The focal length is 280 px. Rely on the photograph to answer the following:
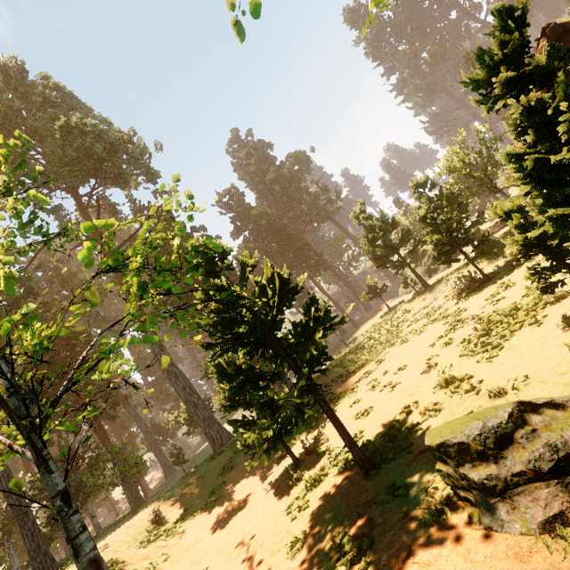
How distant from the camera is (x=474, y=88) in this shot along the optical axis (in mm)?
5406

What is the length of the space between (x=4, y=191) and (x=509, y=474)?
10.6 meters

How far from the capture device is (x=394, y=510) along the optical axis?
6156mm

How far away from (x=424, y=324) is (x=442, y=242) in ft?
17.9

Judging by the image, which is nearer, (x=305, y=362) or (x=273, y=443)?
(x=273, y=443)

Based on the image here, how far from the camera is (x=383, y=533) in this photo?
5.78m

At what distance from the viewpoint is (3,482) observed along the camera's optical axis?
64.8 ft

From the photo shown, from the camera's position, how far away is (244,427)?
13086mm

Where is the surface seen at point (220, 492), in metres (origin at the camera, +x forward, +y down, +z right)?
(15.85, 11.52, -3.59)

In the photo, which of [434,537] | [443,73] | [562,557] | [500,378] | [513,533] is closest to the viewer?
[562,557]

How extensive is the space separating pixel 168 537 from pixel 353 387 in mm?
11985

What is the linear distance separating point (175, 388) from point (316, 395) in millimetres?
22375

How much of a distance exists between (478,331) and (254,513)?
11.6 metres

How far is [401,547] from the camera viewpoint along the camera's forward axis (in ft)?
17.0

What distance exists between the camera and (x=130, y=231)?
7556cm

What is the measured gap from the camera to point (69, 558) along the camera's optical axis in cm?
1956

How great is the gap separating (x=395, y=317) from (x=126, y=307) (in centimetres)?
2470

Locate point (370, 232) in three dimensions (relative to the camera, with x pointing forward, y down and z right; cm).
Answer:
(2905, -531, 876)

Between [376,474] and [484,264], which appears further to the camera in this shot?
[484,264]

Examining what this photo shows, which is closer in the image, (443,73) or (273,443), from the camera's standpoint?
(273,443)

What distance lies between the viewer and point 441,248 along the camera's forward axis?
706 inches

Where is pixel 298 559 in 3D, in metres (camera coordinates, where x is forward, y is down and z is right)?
(6.87, 6.62, 0.33)

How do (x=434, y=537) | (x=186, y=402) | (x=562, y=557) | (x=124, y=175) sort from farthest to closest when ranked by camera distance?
(x=124, y=175)
(x=186, y=402)
(x=434, y=537)
(x=562, y=557)
